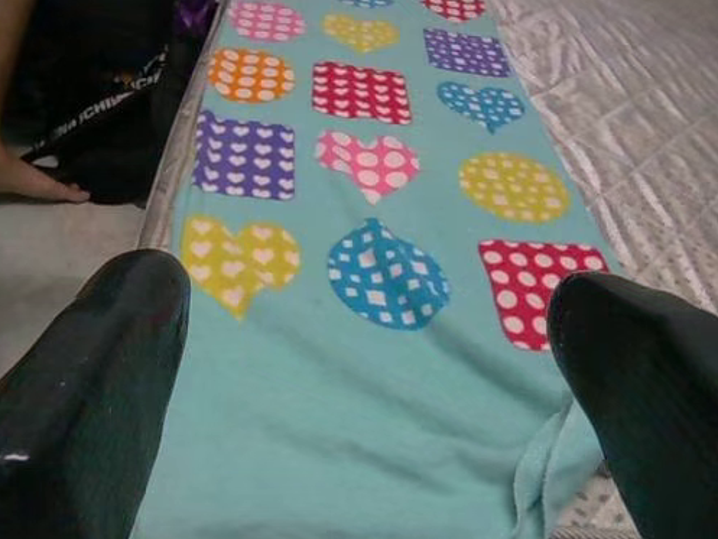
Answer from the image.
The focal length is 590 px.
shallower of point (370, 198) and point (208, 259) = Point (208, 259)
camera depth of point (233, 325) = 50.1 cm
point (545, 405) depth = 48.6 cm
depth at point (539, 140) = 81.1 cm
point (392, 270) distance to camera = 56.8 cm
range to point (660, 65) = 107.1 cm
